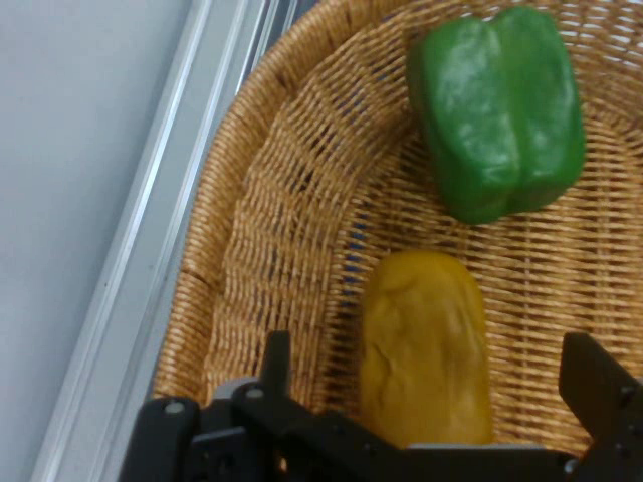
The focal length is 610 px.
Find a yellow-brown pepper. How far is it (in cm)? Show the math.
Location: (428, 347)
Opposite edges: (361, 351), (488, 346)
Span in pixels = sqrt((488 - 361)^2 + (351 - 346)^2) = 127 px
Physical span: about 4.6 cm
Distance = focal length * physical span / span in pixels = 610 * 4.6 / 127 = 22.1 cm
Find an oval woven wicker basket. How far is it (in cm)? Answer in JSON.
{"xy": [271, 202], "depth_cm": 27.5}
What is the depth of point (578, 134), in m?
0.231
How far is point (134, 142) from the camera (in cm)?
39.4
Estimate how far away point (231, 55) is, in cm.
39.0
